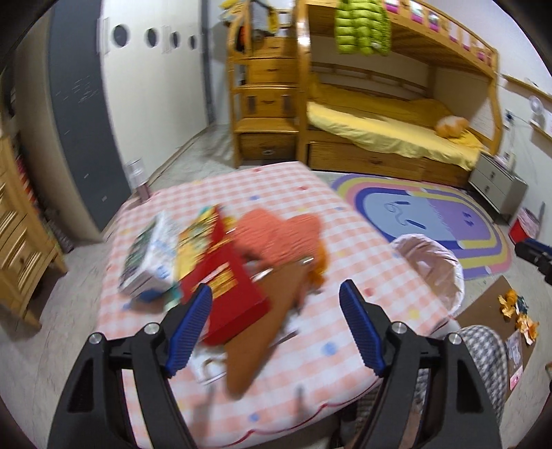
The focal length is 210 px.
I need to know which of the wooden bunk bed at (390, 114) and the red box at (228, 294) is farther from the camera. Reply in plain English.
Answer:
I'd go with the wooden bunk bed.
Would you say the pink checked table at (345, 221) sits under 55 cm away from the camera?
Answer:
Yes
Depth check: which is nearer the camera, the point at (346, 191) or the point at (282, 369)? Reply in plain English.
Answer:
I'd say the point at (282, 369).
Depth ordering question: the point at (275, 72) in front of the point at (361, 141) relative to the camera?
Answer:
No
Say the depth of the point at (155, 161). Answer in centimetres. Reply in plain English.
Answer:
Looks like 134 cm.
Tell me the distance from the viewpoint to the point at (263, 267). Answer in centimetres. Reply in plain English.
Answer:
21 cm, roughly.
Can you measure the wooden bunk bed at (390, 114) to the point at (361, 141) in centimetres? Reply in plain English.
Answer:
Best guess: 113 cm.
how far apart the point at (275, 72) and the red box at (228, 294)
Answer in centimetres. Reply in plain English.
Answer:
About 199 cm.
